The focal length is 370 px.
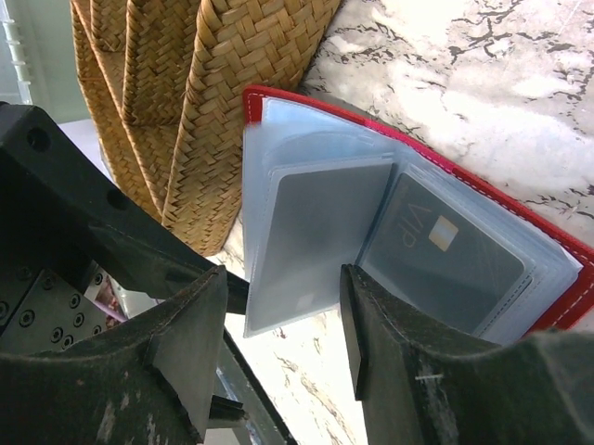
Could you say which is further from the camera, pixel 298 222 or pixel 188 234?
pixel 188 234

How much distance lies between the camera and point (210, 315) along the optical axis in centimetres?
11.4

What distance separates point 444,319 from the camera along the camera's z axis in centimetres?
13.5

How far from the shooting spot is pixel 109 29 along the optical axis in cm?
28.3

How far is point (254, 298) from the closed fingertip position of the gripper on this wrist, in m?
0.02

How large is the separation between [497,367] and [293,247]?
10.4 cm

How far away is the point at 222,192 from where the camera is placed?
239mm

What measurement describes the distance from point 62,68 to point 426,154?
45.2cm

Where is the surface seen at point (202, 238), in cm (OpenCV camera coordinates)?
(-7.7, 1.1, 28.9)

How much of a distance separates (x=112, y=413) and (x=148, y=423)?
1.4 cm

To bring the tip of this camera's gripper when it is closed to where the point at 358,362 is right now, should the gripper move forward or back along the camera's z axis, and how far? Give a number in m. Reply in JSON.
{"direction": "back", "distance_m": 0.044}

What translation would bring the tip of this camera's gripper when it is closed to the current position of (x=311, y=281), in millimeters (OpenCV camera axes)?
(11, 5, 10)

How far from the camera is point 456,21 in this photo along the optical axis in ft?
0.40

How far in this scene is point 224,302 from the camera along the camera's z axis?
0.13 metres

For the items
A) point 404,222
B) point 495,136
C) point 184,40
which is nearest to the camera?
point 495,136

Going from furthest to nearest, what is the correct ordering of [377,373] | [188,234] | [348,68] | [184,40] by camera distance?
1. [188,234]
2. [184,40]
3. [348,68]
4. [377,373]

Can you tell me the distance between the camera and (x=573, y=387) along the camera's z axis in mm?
30

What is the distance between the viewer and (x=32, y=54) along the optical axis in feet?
1.28

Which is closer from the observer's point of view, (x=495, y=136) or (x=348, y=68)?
(x=495, y=136)

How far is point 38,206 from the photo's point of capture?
0.13 m

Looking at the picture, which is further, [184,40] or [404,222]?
[184,40]

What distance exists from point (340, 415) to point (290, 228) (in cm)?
17.0

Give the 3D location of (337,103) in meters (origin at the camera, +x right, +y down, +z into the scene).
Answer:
(0.018, -0.058, 0.174)

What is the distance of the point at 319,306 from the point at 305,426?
16.2cm

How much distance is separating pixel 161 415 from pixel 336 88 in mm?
150

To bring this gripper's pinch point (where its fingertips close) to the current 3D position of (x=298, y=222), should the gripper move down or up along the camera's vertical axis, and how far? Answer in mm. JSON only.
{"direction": "up", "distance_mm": 21}

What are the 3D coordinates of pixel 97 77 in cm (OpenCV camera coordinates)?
(-21.7, -15.9, 38.7)
